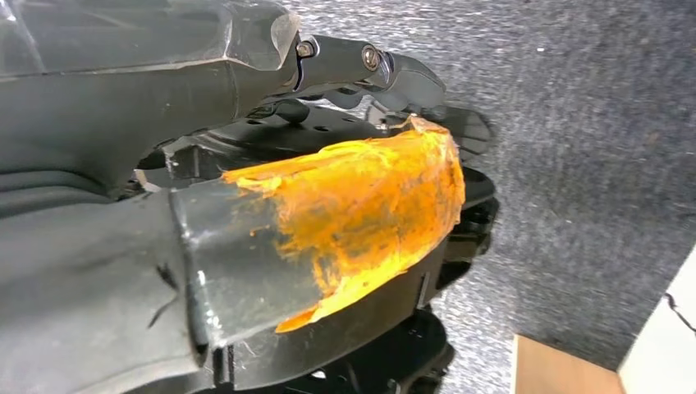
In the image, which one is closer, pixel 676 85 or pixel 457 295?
pixel 676 85

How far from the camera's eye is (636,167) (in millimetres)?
528

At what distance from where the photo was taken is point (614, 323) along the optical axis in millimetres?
618

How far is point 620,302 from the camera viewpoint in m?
0.602

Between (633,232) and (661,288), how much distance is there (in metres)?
0.106

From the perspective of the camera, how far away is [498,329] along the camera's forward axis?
0.721 metres

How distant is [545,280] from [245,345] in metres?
0.631

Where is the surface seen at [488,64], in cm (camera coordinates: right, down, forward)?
(22.4, -21.8, 56.6)

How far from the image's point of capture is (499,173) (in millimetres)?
616

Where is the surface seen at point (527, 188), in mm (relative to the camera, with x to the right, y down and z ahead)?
(305, -20, 605)

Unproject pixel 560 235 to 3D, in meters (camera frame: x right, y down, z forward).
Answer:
(0.364, 0.061, 0.607)

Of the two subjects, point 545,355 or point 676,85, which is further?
point 545,355

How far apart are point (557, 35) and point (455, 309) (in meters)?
0.534

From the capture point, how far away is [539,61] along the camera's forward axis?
1.757 ft

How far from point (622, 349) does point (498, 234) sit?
11.65 inches

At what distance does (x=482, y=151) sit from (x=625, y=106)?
206 millimetres

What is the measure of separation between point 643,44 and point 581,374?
1.791 ft

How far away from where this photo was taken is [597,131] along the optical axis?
534 millimetres

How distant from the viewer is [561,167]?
57.1 centimetres

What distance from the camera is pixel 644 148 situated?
0.516 meters
